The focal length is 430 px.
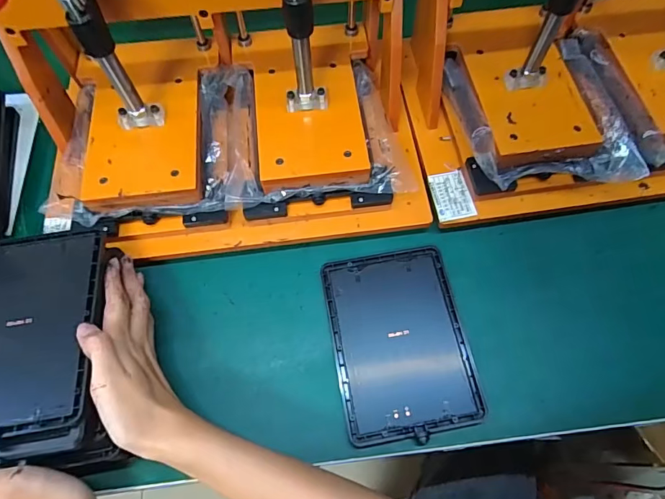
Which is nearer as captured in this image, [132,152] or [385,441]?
[385,441]

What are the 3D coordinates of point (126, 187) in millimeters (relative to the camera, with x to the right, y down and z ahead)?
(-186, -55, 397)

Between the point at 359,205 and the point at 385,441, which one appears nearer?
the point at 385,441

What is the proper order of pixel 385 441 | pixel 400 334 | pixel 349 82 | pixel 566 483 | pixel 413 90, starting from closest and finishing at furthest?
pixel 385 441 < pixel 400 334 < pixel 349 82 < pixel 413 90 < pixel 566 483

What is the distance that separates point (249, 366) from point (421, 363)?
0.507 ft

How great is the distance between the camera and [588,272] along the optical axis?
42.3 centimetres

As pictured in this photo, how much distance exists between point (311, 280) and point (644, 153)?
34.0 cm

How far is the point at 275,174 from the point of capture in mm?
401

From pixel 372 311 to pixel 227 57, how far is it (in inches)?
12.05

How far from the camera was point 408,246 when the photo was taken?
1.404 feet

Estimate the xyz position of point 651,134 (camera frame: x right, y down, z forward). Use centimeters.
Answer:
(29.1, -10.4, 38.7)

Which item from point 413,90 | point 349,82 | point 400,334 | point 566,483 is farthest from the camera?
point 566,483

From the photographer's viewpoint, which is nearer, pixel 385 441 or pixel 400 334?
pixel 385 441

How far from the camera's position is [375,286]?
41.3 cm

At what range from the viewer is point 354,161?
0.405 meters

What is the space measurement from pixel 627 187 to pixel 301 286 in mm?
344

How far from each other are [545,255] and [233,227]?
1.026 feet

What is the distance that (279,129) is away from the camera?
421 mm

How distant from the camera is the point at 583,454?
3.241ft

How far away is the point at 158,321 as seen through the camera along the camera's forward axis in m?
0.405

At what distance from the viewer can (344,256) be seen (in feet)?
1.389

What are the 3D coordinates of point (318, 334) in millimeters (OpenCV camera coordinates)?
(-12, 78, 398)

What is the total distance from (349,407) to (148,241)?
9.53 inches
